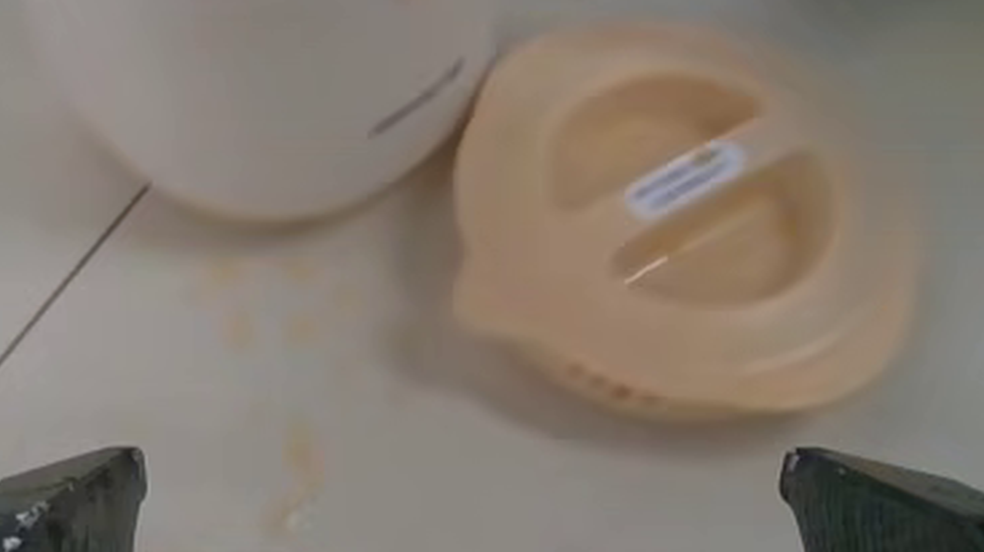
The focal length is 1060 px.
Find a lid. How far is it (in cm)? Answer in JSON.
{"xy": [679, 229], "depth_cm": 27.7}
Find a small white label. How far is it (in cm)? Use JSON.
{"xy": [709, 167], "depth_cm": 28.0}
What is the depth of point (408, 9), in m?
0.260
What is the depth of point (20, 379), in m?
0.279
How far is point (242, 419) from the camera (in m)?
0.271
